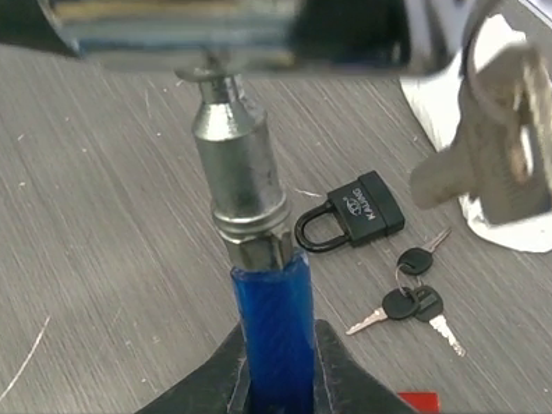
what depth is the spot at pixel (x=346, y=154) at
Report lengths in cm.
52.3 centimeters
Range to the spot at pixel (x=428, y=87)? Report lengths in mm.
515 millimeters
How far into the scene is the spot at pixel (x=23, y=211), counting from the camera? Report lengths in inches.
20.1 inches
